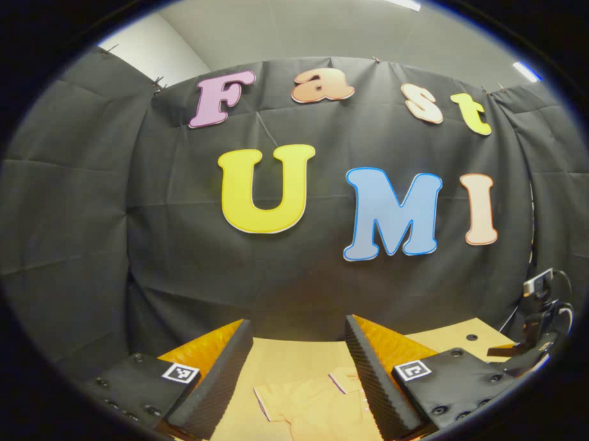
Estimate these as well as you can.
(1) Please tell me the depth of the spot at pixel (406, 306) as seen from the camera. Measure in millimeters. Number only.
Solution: 601
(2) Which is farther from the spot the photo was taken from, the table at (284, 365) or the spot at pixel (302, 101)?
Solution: spot at pixel (302, 101)
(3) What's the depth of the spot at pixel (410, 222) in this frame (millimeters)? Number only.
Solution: 606
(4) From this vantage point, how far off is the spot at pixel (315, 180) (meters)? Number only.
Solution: 0.650
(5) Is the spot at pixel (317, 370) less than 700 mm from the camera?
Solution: Yes.
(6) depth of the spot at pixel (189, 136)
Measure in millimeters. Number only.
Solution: 698
